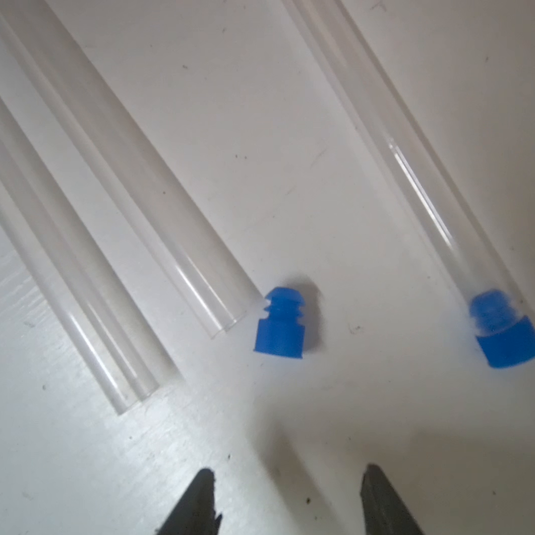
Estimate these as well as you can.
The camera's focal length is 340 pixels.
> If a line-scan sensor read this frame column by column starting from the left edge, which would it capture first, the plugged tube at pixel x=417, y=157 or the seated blue stopper at pixel x=509, y=341?
Options: the seated blue stopper | the plugged tube
the plugged tube
> Suppose a detector swapped the horizontal pixel positions of the loose stubby bright-blue plastic stopper at pixel x=281, y=327 and the seated blue stopper at pixel x=509, y=341, with x growing rightward. Would the x-value it gives the seated blue stopper at pixel x=509, y=341 be too large or too small?
Options: too large | too small
too small
> Which half of the photo should I crop off to remove the bare tube at pixel x=123, y=157, right or left?
Options: right | left
left
> After flipping this image so left swaps with right, is the bare tube at pixel x=123, y=157 on the left or right?
Options: right | left
right
> Quick one: tapping the plugged tube at pixel x=417, y=157 to move it nearer the loose stubby bright-blue plastic stopper at pixel x=281, y=327. left or right side, as seen in the image?
Options: right | left
right
